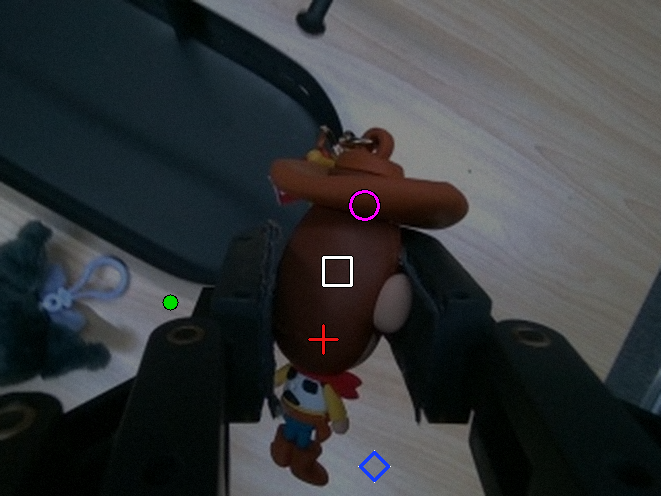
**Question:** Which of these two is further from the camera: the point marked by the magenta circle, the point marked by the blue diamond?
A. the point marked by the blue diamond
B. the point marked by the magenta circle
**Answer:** A

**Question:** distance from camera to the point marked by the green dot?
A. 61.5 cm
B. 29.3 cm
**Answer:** B

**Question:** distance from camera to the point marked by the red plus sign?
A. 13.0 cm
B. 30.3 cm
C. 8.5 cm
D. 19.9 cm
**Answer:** C

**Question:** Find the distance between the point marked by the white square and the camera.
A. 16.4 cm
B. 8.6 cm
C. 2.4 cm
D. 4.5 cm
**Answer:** B

